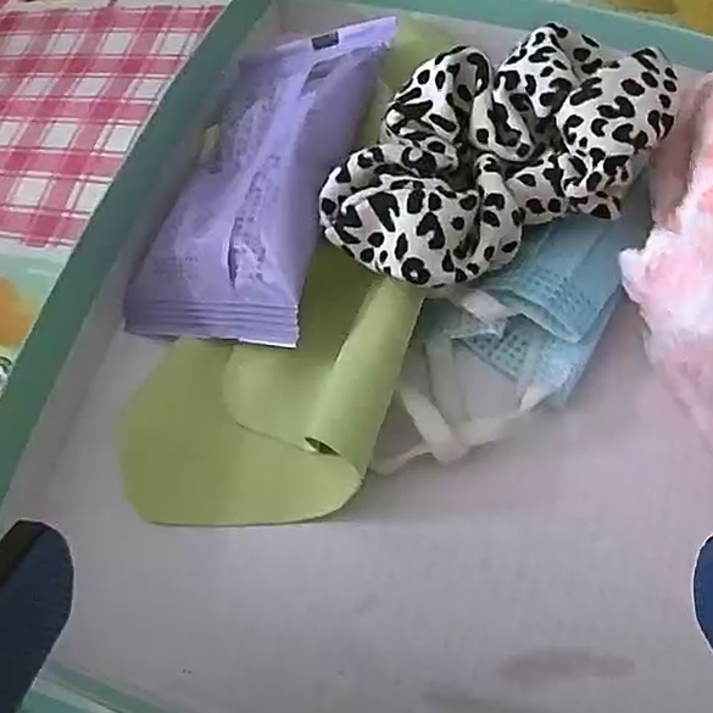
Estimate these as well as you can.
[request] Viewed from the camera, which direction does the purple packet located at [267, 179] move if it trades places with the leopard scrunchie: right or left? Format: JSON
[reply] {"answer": "right"}
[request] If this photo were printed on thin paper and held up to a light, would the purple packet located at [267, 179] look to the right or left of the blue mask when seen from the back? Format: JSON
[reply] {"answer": "right"}
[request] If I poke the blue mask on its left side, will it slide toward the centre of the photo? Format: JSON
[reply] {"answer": "no"}
